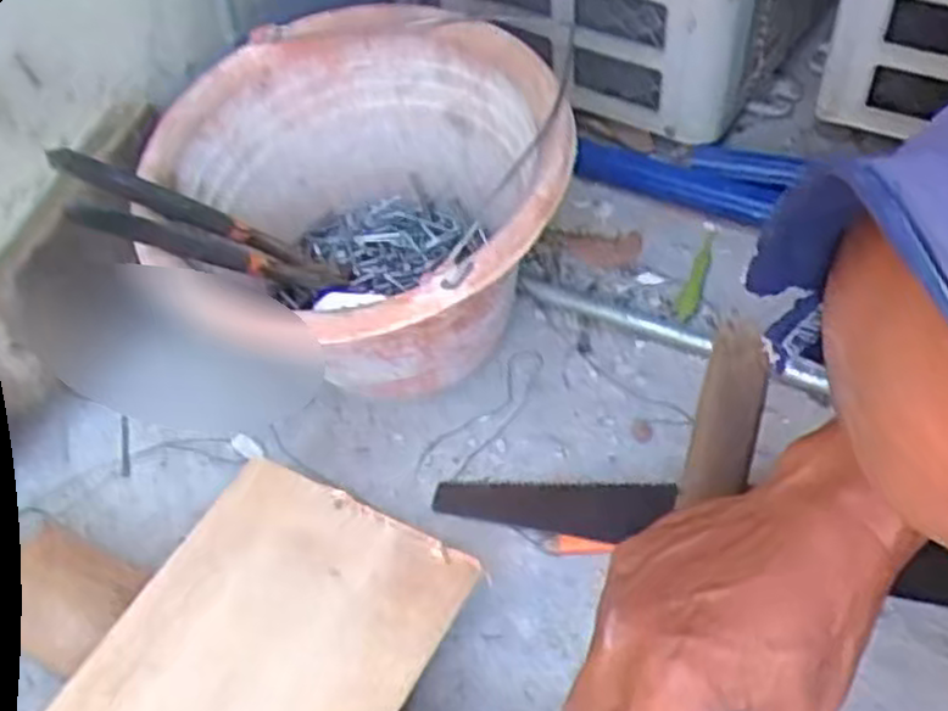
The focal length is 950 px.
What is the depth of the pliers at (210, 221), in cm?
56.3
